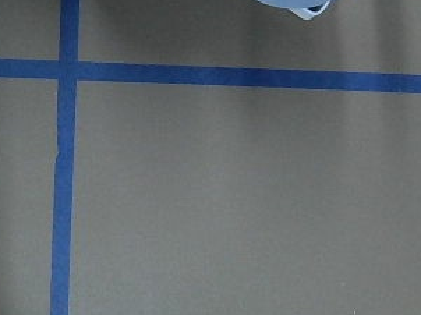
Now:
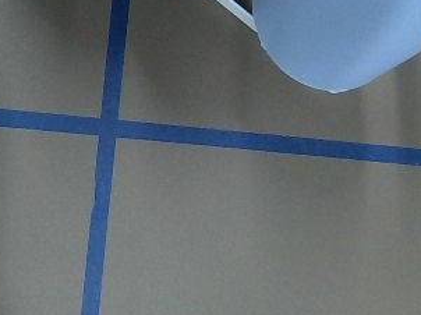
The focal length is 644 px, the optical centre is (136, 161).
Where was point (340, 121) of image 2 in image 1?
[315, 50]
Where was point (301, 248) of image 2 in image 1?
[280, 187]
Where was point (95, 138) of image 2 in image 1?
[54, 82]
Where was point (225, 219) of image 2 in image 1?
[197, 160]
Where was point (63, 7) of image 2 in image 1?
out of view
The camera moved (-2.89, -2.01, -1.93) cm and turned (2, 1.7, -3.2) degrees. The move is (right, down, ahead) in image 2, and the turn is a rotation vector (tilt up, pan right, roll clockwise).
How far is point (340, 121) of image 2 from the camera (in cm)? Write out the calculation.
Match in image 1: (315, 50)
Lens distortion: small
With the camera's turn undone = (315, 50) rotated by (-2, -1.7, 3.2) degrees = (299, 83)
Parallax in x = 299 - 340 = -41 px
Pixels from centre = 299 - 136 = 163 px
Depth = (focal length * move right - pixels from centre * move ahead) / parallax = (644 * (-2.89) - 163 * (-1.93)) / (-41) = (-1861.16 - (-314.59)) / (-41) = -1546.57 / (-41) = 37.7 cm
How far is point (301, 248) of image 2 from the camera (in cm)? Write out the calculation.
Match in image 1: (280, 187)
Lens distortion: small
With the camera's turn undone = (280, 187) rotated by (-2, -1.7, 3.2) degrees = (258, 217)
Parallax in x = 258 - 301 = -43 px
Pixels from centre = 258 - 136 = 122 px
Depth = (focal length * move right - pixels from centre * move ahead) / parallax = (644 * (-2.89) - 122 * (-1.93)) / (-43) = (-1861.16 - (-235.46)) / (-43) = -1625.7 / (-43) = 37.8 cm
